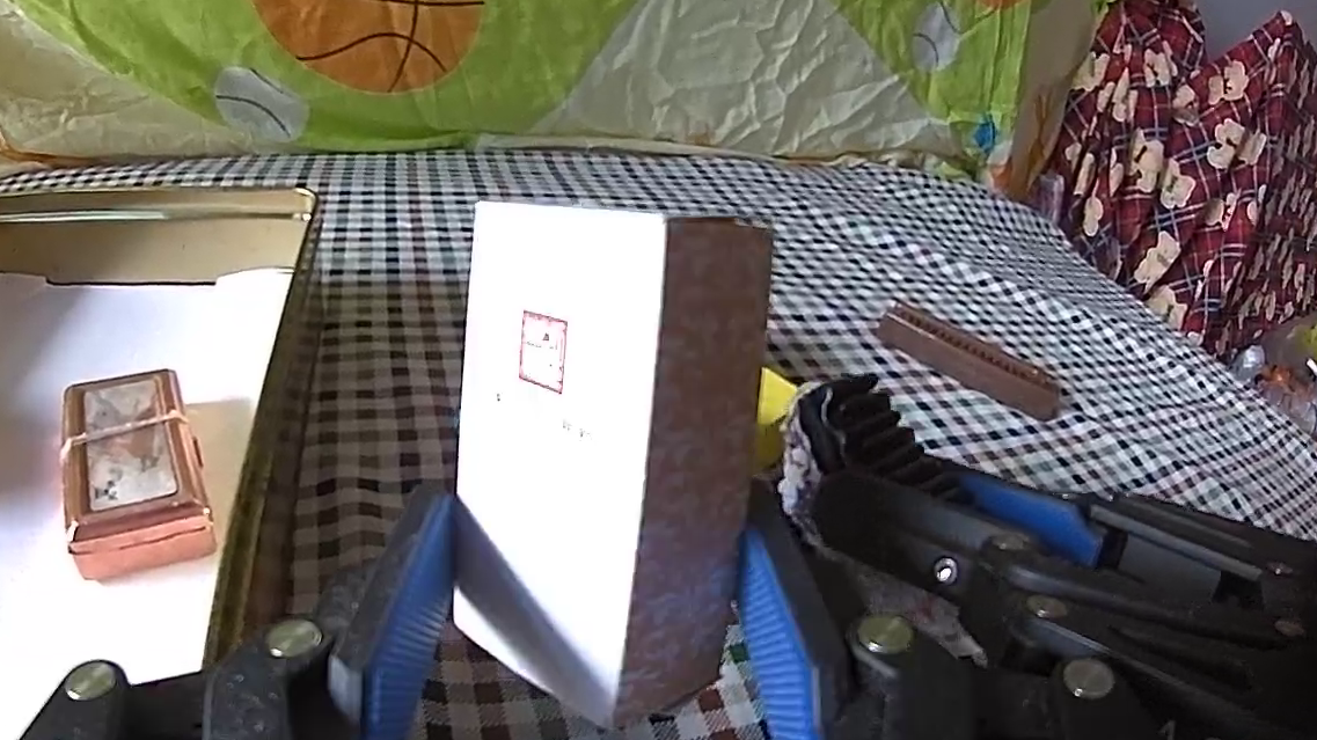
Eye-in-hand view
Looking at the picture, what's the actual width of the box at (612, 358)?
Approx. 0.044 metres
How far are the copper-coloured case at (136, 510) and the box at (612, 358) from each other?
Approx. 0.143 metres
